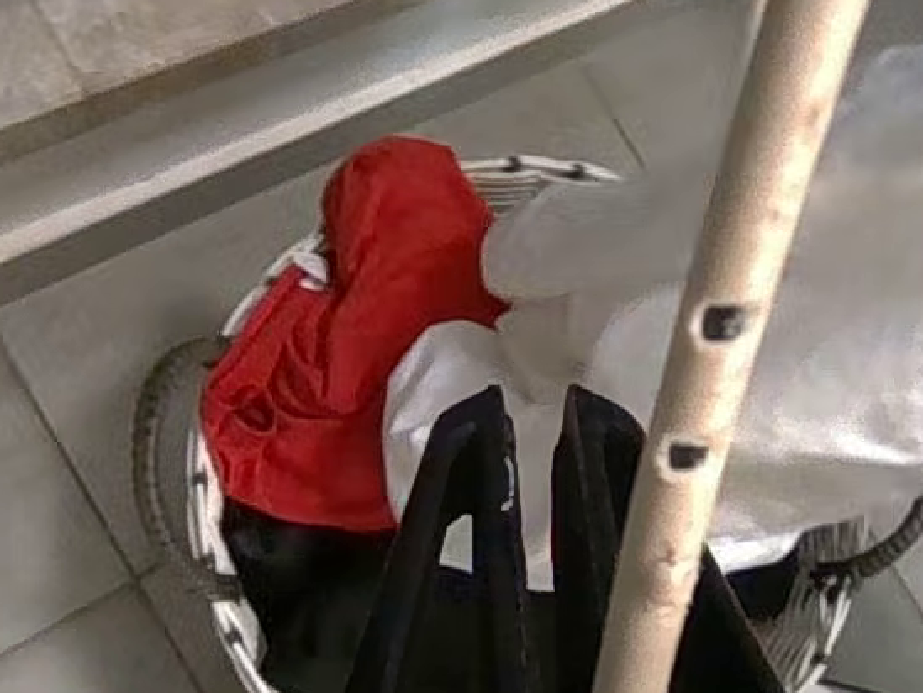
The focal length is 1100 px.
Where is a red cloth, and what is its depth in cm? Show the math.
Location: (295, 391)
Opposite edges: (270, 514), (453, 156)
Size in the image = sqrt((453 - 270)**2 + (514 - 156)**2) = 402 px
True size ~ 20.2 cm
Depth = focal length * true size / size in the image = 1100 * 20.2 / 402 = 55.3 cm
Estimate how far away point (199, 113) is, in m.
0.765
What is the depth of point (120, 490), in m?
0.848
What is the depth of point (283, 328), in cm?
55.1
